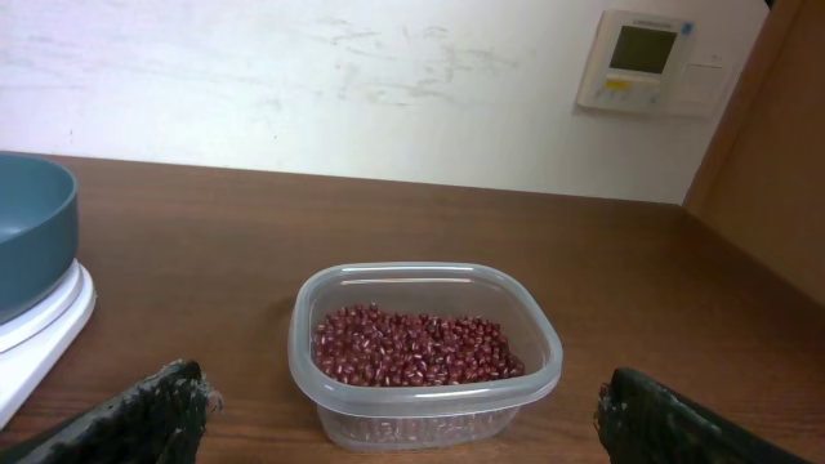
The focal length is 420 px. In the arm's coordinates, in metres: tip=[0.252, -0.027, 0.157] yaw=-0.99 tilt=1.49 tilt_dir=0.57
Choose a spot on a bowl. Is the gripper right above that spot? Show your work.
Bowl: pixel (393, 418)
Where the gripper would land: below the picture
Error right in the picture ≈ 0.004 m
Error up in the picture ≈ 0.073 m
Picture right, in the arm's axes = (cos(yaw), sin(yaw)) = (cos(-0.99), sin(-0.99)) = (0.549, -0.836)
Picture up, in the arm's axes = (-sin(yaw), cos(yaw)) = (0.836, 0.549)
Move = error right × picture right + error up × picture up = 0.004 × (0.549, -0.836) + 0.073 × (0.836, 0.549) = (0.063, 0.037) m
Goal = tip + move = (0.252, -0.027) + (0.063, 0.037) = (0.315, 0.010) m
Length of the move = √(0.063² + 0.037²) = 0.073 m
Lined up (within 0.02 m)? 0.073 ≥ 0.02, so no
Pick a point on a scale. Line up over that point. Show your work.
Scale: pixel (39, 334)
Where the gripper would land: below the picture
Error right in the picture ≈ -0.229 m
Error up in the picture ≈ 0.136 m
Picture right, in the arm's axes = (cos(yaw), sin(yaw)) = (cos(-0.99), sin(-0.99)) = (0.549, -0.836)
Picture up, in the arm's axes = (-sin(yaw), cos(yaw)) = (0.836, 0.549)
Move = error right × picture right + error up × picture up = -0.229 × (0.549, -0.836) + 0.136 × (0.836, 0.549) = (-0.012, 0.266) m
Goal = tip + move = (0.252, -0.027) + (-0.012, 0.266) = (0.240, 0.239) m
Length of the move = √((-0.012)² + 0.266²) = 0.266 m
Lined up to begin with (within 0.02 m)? 0.266 ≥ 0.02, so no
